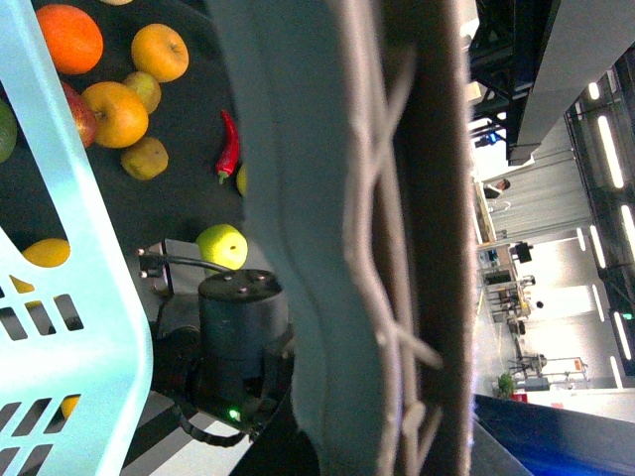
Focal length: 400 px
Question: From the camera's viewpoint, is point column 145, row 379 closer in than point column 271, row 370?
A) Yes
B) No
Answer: A

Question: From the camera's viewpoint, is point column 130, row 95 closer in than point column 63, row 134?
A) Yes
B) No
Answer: B

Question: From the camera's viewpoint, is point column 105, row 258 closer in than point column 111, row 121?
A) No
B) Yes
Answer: B

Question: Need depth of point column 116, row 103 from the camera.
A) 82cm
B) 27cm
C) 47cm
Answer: C

